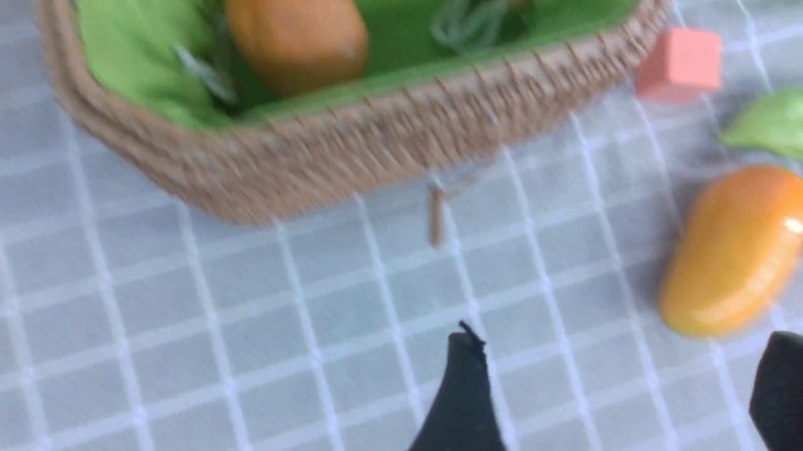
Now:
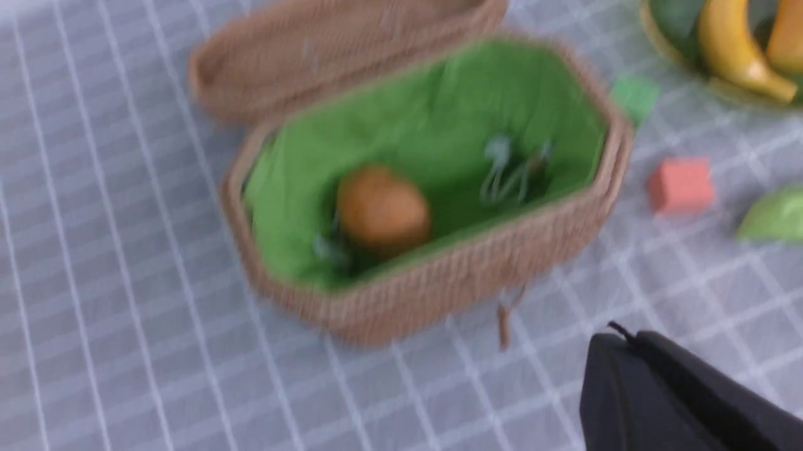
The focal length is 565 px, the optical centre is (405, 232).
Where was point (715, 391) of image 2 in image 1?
on the gripper
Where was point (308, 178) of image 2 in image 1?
out of view
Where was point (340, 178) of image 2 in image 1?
out of view
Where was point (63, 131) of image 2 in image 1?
out of view
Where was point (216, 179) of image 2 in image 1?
out of view
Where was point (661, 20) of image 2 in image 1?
out of view
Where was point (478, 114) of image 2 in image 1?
out of view
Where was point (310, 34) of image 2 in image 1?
out of view
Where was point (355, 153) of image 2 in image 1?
out of view
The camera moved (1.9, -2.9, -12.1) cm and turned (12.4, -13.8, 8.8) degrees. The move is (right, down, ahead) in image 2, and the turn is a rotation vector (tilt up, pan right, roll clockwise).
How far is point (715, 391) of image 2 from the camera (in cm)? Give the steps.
Same point in image 1: it moves with the camera, so can't triangulate
Depth by eye ~ 9.0 cm
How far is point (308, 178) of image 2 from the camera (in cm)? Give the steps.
Same point in image 1: out of view, so can't triangulate
Depth by eye ~ 42.8 cm
